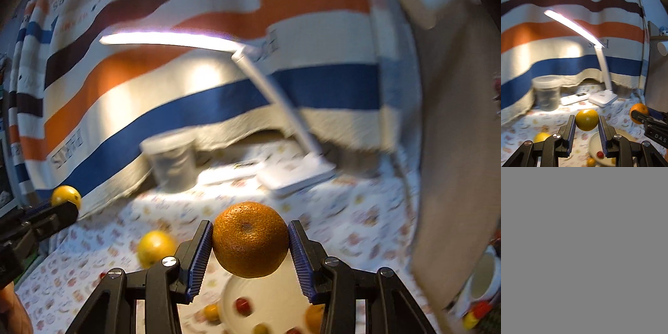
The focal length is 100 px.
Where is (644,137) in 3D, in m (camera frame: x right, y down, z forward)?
(0.298, 0.258, 0.358)

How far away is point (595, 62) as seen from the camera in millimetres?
422

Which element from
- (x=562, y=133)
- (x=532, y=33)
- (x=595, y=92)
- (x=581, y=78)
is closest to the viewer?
(x=562, y=133)

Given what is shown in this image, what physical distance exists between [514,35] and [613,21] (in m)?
0.327

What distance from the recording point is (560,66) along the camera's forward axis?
1.107 feet

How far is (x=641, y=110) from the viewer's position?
0.176m

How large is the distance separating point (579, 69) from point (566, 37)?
0.414 feet

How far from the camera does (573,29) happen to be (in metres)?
0.215

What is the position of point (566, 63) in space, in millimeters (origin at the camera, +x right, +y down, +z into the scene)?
(-65, -70, 334)

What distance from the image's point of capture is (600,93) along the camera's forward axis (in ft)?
1.412

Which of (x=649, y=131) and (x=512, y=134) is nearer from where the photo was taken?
(x=649, y=131)

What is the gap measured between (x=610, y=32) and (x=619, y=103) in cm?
29.6

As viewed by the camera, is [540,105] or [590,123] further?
[540,105]

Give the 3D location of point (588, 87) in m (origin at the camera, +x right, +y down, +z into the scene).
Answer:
(0.017, 0.019, 0.455)

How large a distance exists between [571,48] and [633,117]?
0.919 ft

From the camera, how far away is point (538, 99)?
297mm

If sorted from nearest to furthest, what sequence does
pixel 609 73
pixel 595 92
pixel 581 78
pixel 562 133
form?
pixel 562 133, pixel 609 73, pixel 581 78, pixel 595 92

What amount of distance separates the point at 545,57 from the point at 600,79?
242mm

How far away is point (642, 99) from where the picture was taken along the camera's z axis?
1.440 feet

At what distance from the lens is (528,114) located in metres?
0.270

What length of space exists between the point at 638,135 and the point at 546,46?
58.1 centimetres

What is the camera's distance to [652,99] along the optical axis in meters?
0.404
